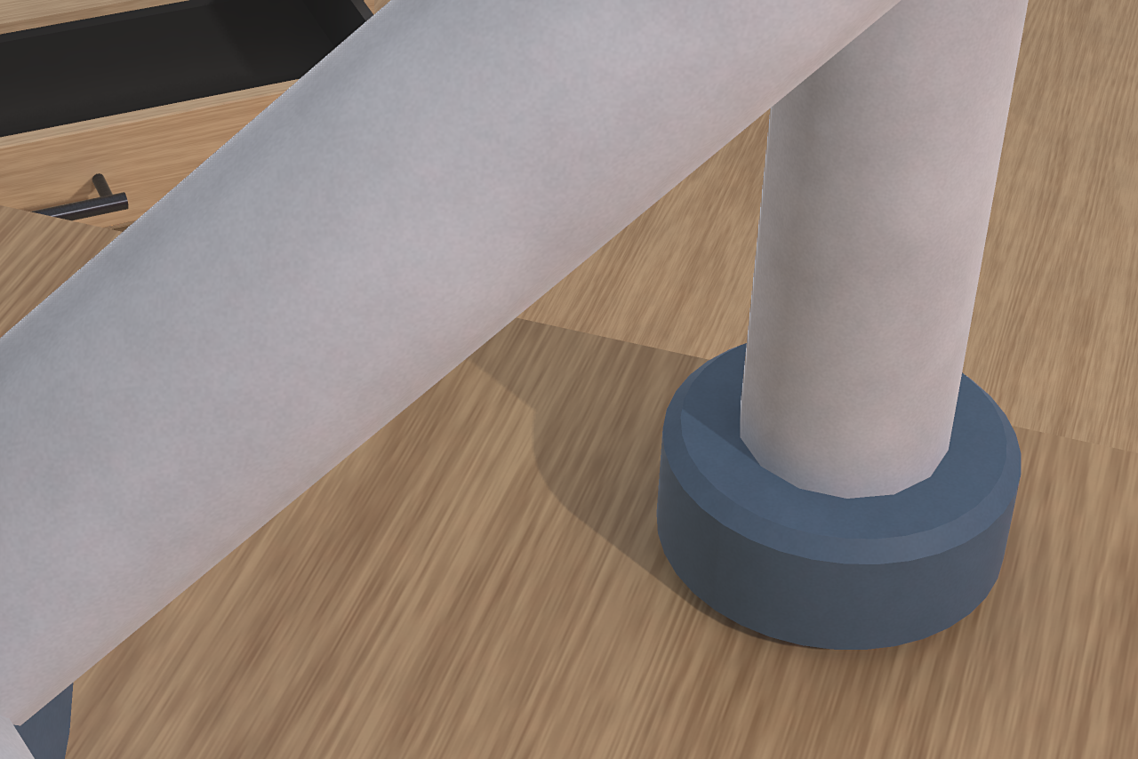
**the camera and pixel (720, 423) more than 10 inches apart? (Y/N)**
Y

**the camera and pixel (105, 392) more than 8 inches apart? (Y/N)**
Y

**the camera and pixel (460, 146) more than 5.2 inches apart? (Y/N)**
Y

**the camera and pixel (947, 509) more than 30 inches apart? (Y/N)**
N

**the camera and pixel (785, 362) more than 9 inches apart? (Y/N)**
Y

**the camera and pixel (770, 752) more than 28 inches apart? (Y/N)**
N

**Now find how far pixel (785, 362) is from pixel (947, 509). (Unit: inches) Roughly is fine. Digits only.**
2

